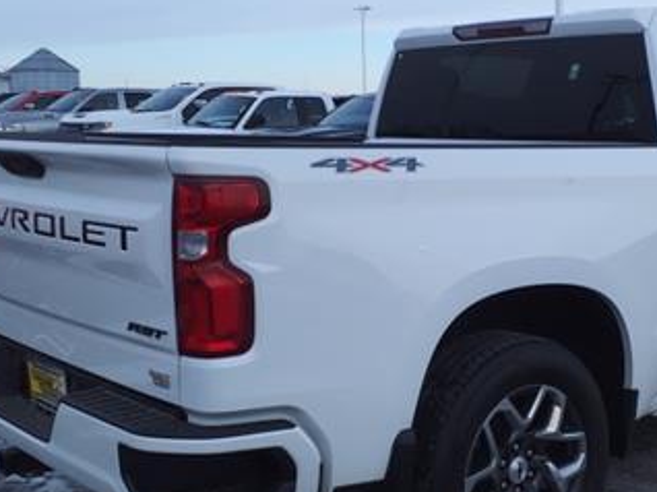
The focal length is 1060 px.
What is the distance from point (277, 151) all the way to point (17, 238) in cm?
113

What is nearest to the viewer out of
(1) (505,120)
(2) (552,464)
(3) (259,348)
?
(3) (259,348)

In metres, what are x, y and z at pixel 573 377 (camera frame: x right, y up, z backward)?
(0.79, -0.42, -3.38)

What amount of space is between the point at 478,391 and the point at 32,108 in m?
25.7

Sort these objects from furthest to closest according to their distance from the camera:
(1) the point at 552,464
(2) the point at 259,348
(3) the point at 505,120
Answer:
(3) the point at 505,120, (1) the point at 552,464, (2) the point at 259,348

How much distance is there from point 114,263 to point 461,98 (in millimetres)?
2174

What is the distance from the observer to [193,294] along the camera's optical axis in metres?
2.72

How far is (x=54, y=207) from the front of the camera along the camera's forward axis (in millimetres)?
3245

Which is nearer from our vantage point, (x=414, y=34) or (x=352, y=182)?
(x=352, y=182)

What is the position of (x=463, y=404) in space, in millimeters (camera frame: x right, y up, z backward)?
(398, -465, -3106)

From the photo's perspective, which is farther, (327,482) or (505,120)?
(505,120)

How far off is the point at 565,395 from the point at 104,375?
1435 mm

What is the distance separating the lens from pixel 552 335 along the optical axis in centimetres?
372

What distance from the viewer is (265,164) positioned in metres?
2.74

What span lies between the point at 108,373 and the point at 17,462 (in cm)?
88

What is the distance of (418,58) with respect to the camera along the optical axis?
16.2 ft

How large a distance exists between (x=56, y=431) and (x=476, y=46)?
8.16 feet

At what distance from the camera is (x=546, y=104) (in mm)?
4302

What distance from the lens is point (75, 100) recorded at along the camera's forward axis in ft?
85.3

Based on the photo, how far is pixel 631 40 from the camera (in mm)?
3952

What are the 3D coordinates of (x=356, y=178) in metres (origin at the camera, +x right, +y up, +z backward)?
(0.08, 0.18, -2.87)

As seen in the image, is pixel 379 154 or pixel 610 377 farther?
pixel 610 377

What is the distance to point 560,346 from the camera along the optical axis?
3494 millimetres
